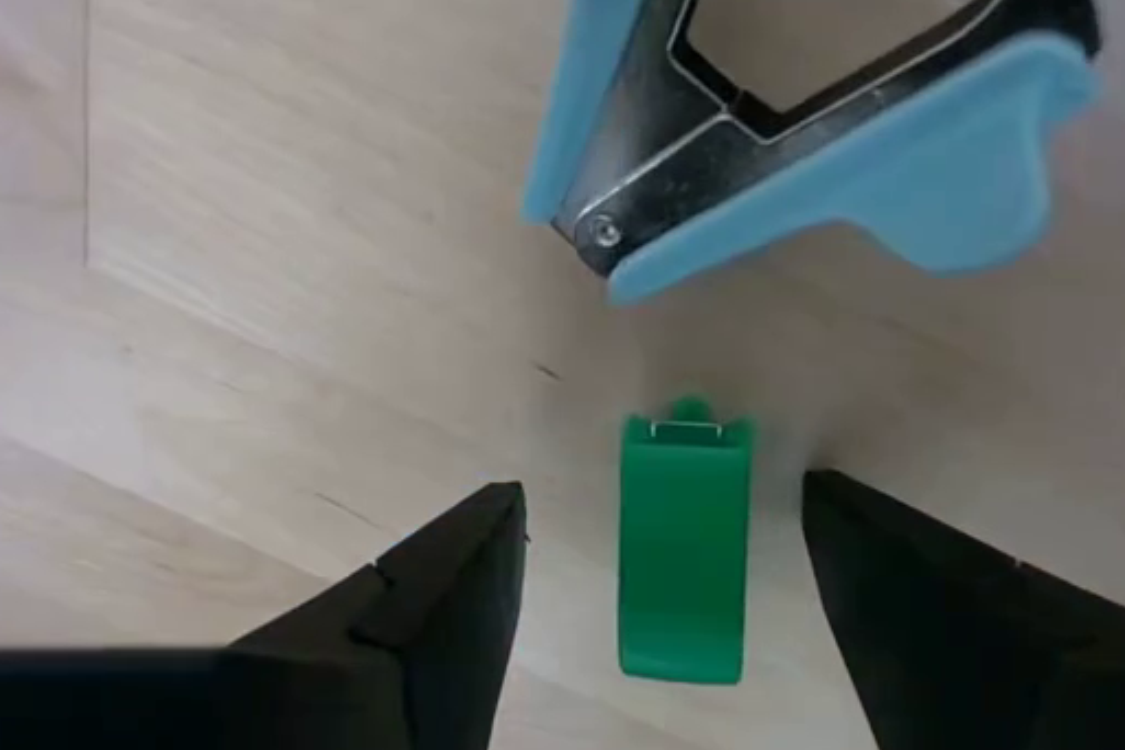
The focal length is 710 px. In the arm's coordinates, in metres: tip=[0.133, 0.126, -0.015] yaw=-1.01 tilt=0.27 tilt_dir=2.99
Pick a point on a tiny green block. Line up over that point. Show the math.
Tiny green block: pixel (683, 553)
Spot straight below the gripper: (666, 500)
Offset right in the image ≈ 0.003 m
Offset up in the image ≈ 0.007 m (measured in the arm's xy plane; from this camera angle, the point appears below the landing spot)
Image right, in the arm's axes = (cos(yaw), sin(yaw)) = (cos(-1.01), sin(-1.01)) = (0.532, -0.847)
Image up, in the arm's axes = (-sin(yaw), cos(yaw)) = (0.847, 0.532)
Move = offset right * image right + offset up * image up = 0.003 * (0.532, -0.847) + 0.007 * (0.847, 0.532) = (0.008, 0.001) m
Target = tip + move = (0.133, 0.126) + (0.008, 0.001) = (0.141, 0.127) m
Distance to move = sqrt(0.008^2 + 0.001^2) = 0.008 m
Lined up before the move (within 0.02 m)? 0.008 < 0.02, so yes
